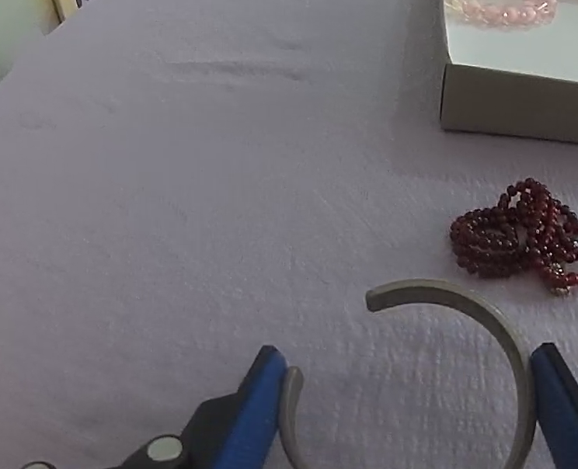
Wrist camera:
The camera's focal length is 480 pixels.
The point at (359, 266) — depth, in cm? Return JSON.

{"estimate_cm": 16.4}

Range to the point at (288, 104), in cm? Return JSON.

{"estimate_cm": 23.1}

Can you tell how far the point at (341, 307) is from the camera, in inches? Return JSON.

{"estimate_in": 6.1}

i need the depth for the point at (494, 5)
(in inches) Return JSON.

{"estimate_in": 10.2}

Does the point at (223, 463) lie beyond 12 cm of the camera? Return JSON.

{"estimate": false}

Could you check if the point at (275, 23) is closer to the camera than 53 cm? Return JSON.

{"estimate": true}

